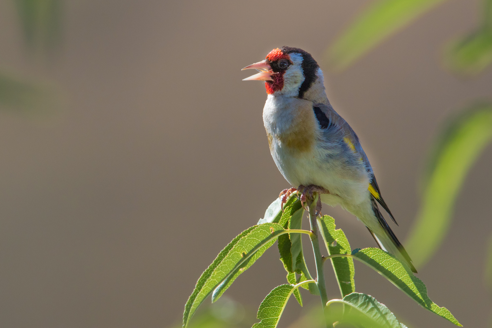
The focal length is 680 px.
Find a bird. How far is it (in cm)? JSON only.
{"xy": [319, 144], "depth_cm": 30.3}
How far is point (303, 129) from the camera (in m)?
0.303
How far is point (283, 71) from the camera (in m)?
0.329
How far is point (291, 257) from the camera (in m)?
0.235
